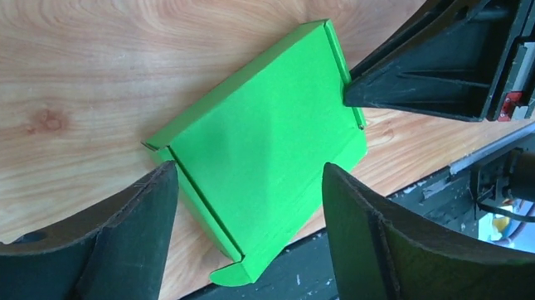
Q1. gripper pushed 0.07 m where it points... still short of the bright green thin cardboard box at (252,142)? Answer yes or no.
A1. No

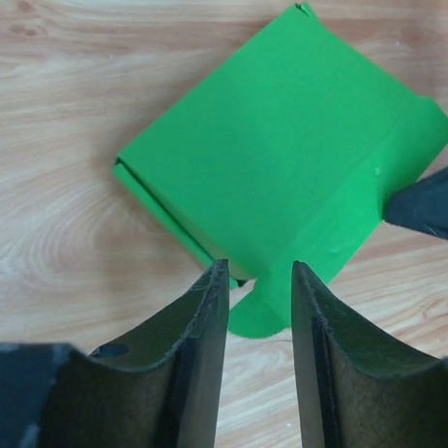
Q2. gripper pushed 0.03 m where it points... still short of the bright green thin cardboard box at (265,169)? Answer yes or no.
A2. Yes

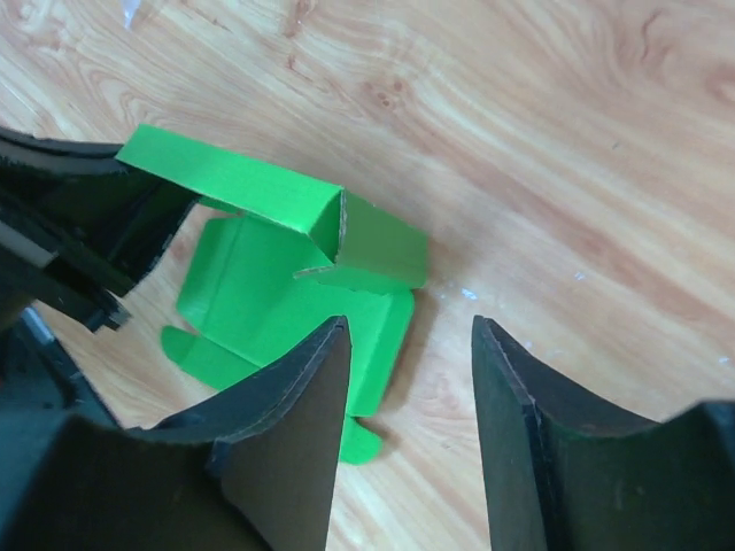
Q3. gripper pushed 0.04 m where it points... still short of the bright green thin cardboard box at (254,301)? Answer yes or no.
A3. Yes

